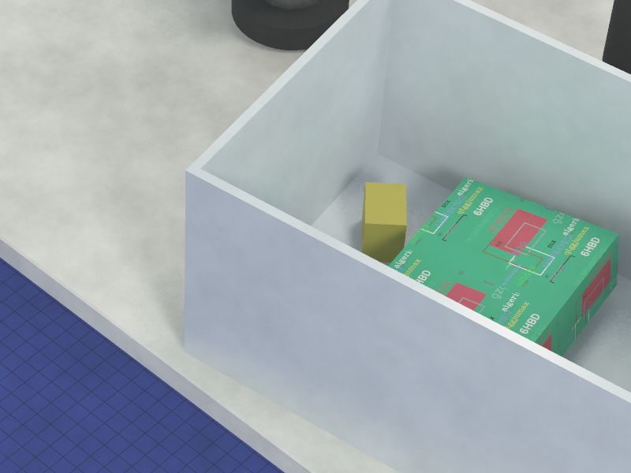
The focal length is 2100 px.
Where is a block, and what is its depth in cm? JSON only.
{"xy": [383, 221], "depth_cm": 180.3}
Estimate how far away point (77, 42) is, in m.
2.011
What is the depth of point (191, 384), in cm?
174.4
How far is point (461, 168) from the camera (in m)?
1.872
